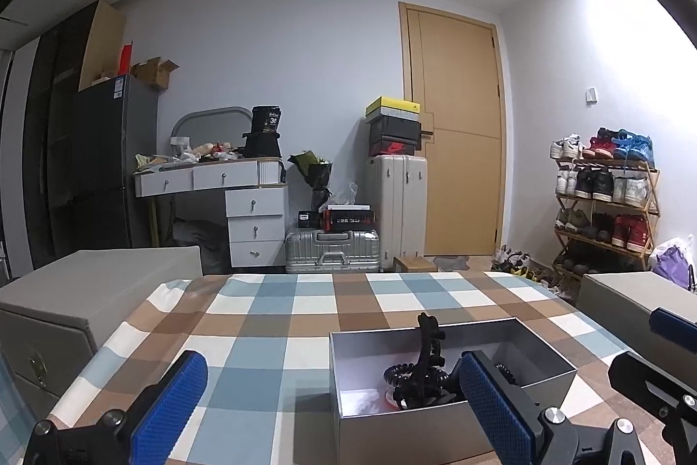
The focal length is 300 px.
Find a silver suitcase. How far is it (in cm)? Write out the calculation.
Location: (312, 250)
Edge pixels: (285, 251), (379, 251)
Size in pixels = 379 - 285 = 94 px
Real size ≈ 47.0 cm
Distance from the camera = focal length · real size / size in pixels = 300 · 47.0 / 94 = 150.0 cm
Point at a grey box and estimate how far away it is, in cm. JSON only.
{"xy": [379, 440], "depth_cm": 15.1}
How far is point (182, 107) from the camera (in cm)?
177.0
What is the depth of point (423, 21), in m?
1.678
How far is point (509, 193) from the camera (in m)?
2.146
